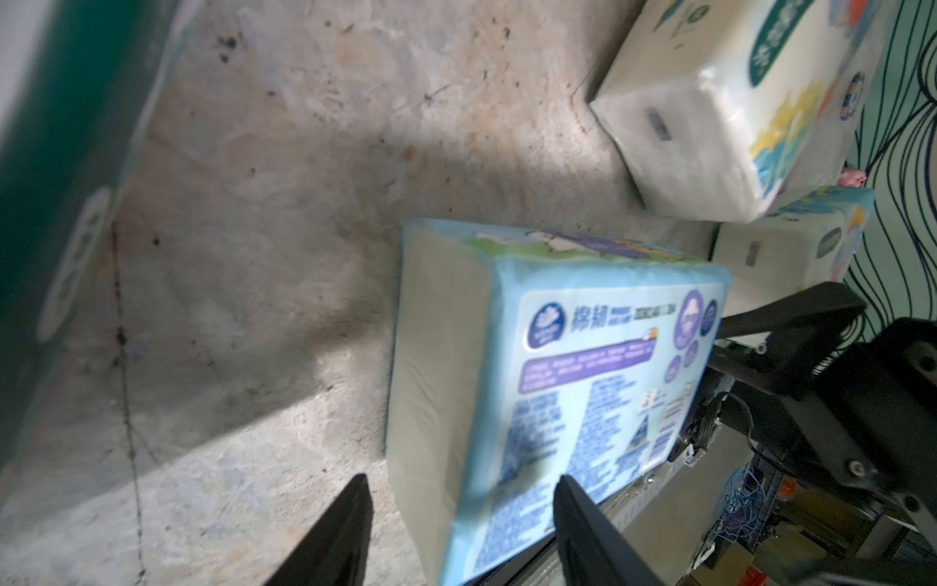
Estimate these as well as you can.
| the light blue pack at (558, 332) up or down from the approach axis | up |
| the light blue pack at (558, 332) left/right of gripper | right |
